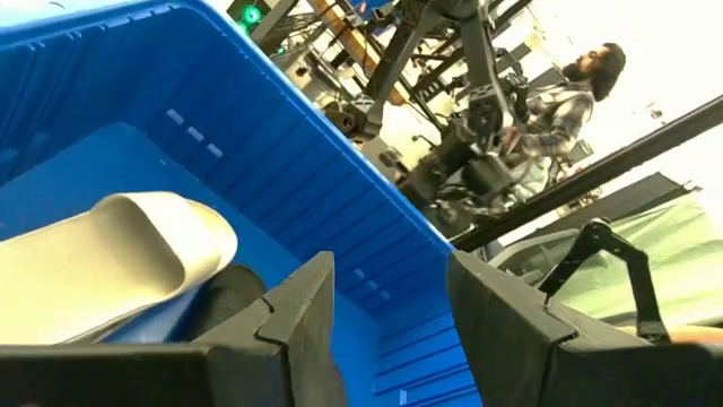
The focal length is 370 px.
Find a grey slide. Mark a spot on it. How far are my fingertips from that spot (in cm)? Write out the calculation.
Where the fingertips would meet: at (398, 270), depth ≈ 11.0 cm
Grey slide: at (102, 260), depth ≈ 29.3 cm
Forward = object depth - fingertip depth = 29.3 - 11.0 = 18.3 cm
Right of the fingertips ≈ -22.2 cm
Down from the fingertips ≈ 2.5 cm
Straight-line distance = √(forward² + right² + down²) = √(18.3² + (-22.2)² + 2.5²) = 28.9 cm
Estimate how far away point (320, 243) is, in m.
0.583
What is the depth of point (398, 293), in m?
0.625
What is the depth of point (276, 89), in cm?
46.0
